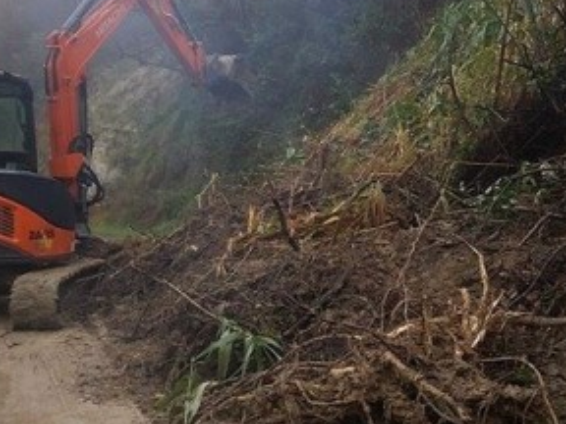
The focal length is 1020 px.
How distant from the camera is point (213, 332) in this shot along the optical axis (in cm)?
736

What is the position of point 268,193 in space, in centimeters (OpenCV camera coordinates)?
(-15, -19, 1051)

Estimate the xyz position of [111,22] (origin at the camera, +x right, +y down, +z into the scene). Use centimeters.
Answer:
(-192, -213, 1157)

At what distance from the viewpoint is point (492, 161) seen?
9.03m

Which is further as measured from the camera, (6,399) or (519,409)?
(6,399)

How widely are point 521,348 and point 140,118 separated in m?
18.1

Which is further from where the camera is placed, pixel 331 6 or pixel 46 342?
pixel 331 6

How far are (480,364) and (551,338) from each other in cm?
86

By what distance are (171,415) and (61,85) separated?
5.46m

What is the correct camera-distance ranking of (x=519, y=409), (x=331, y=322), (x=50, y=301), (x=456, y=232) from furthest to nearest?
(x=50, y=301), (x=456, y=232), (x=331, y=322), (x=519, y=409)

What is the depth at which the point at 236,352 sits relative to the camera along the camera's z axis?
267 inches

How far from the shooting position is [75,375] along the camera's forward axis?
7807 mm

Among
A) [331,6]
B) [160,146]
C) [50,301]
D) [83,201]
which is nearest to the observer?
[50,301]

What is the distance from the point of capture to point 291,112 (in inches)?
699

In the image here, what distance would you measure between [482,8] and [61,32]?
457 centimetres

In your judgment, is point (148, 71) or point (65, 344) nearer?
point (65, 344)

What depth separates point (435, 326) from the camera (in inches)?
232

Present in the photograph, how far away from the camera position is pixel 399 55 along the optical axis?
1577 cm

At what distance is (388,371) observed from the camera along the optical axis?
5.35 metres

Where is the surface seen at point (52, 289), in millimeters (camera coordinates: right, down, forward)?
(-2083, 701, 9391)

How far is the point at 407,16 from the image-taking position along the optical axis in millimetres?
16185

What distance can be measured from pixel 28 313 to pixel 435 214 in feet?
12.4

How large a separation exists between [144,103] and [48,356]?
1581cm
